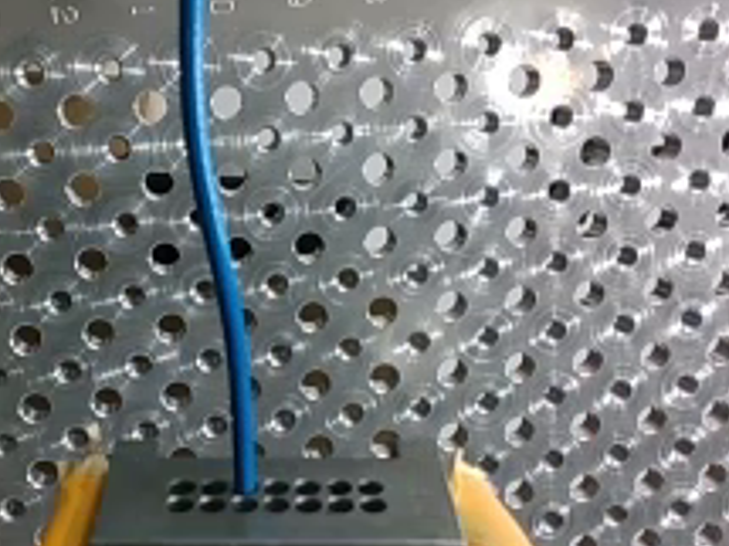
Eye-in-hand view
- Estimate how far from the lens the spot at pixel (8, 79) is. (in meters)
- 0.260 m
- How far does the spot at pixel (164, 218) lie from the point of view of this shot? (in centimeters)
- 27.4 cm
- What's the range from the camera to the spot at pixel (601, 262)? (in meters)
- 0.300 m
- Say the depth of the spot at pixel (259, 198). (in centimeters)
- 27.8 cm
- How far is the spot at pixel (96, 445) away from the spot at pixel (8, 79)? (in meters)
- 0.103 m
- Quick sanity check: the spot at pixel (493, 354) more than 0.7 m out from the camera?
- nope
